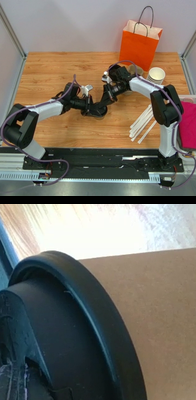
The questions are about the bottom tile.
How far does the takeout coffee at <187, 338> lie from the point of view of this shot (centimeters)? 14.1 cm.
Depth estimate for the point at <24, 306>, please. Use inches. 5.1 in.
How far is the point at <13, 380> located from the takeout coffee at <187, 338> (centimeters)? 5.9 cm.
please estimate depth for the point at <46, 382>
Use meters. 0.118 m.
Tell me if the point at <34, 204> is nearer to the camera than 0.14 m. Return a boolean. False
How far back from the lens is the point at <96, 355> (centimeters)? 12.1 cm.
